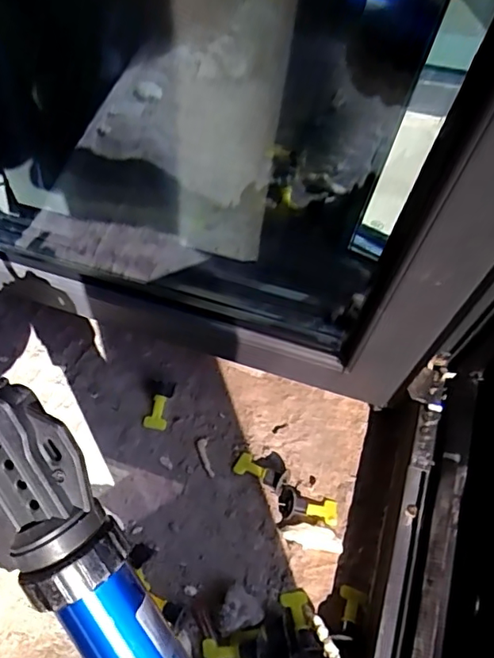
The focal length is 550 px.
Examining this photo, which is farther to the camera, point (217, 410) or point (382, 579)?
point (217, 410)

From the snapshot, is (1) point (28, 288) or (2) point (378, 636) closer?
(2) point (378, 636)

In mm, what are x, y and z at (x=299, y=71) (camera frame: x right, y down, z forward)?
(73, -408, 982)

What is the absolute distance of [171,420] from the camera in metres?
0.65

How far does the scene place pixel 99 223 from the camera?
0.80m

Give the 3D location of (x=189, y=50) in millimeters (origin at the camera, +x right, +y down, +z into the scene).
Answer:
(-110, -466, 1003)

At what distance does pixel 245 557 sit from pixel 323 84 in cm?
78.7

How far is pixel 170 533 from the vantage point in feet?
1.88

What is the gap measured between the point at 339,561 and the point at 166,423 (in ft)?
0.81

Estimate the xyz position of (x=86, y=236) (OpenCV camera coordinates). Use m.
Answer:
(-0.240, -0.132, 0.800)

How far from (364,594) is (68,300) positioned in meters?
0.45

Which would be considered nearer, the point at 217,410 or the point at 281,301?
the point at 281,301

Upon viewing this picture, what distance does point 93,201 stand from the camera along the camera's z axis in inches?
32.10

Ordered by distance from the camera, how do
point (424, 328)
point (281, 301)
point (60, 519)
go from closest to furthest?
point (60, 519) → point (424, 328) → point (281, 301)

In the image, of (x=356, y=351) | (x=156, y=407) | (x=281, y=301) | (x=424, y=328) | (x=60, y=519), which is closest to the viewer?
(x=60, y=519)

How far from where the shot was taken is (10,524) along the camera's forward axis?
10.84 inches

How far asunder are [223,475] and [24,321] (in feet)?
1.11

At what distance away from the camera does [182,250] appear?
2.523 feet

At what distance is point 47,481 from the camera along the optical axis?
0.899 feet

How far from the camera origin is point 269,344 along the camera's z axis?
0.56m

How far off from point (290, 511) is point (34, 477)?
14.82 inches

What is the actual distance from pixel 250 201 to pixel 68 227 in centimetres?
26.6

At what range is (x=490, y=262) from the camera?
387 millimetres
